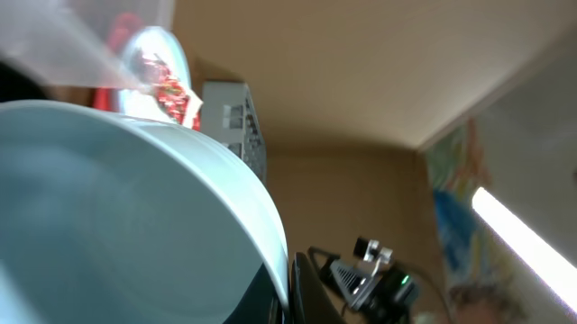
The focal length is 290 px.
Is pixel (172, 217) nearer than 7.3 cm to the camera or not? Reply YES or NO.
NO
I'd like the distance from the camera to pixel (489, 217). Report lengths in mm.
Somewhere near 2416 mm.
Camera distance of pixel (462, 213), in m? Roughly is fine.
That's 2.58 m.
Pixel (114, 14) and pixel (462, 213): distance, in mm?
That's roughly 2947 mm.
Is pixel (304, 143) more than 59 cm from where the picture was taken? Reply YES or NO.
YES
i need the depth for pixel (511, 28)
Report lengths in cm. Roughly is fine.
About 56 cm.
